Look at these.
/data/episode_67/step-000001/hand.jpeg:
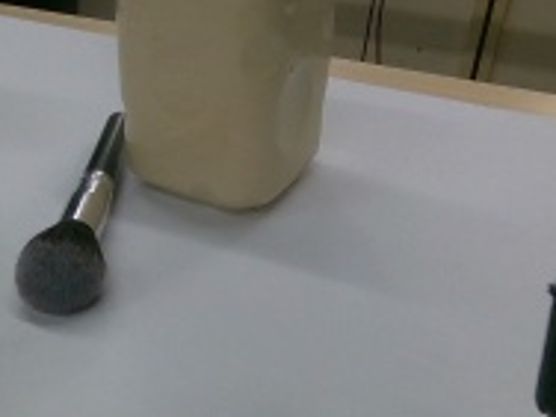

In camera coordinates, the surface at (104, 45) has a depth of 50.8 cm.
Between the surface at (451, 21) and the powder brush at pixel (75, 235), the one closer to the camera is the powder brush at pixel (75, 235).
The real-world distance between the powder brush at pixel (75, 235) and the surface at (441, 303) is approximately 14.4 cm.
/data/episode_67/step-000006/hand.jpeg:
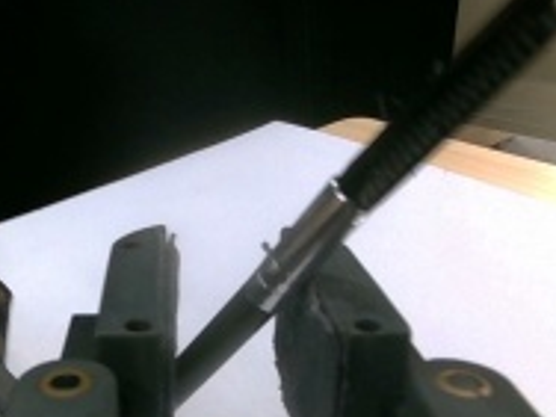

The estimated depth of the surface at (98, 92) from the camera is 91.6 cm.
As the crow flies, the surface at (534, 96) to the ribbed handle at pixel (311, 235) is 165.7 cm.
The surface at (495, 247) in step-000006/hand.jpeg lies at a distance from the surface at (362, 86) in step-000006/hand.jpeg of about 94.5 cm.
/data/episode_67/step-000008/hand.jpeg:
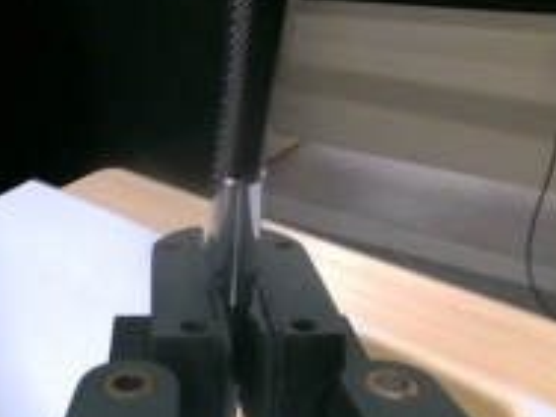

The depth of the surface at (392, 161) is 170.5 cm.
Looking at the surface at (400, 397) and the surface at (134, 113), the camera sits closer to the surface at (400, 397).
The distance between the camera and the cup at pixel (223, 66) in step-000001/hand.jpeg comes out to 26.3 cm.
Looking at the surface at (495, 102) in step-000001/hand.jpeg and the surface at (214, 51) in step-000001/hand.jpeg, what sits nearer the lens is the surface at (214, 51) in step-000001/hand.jpeg.
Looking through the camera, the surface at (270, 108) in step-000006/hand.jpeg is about 117.2 cm away.
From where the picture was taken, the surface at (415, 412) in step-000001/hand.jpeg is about 21.2 cm away.
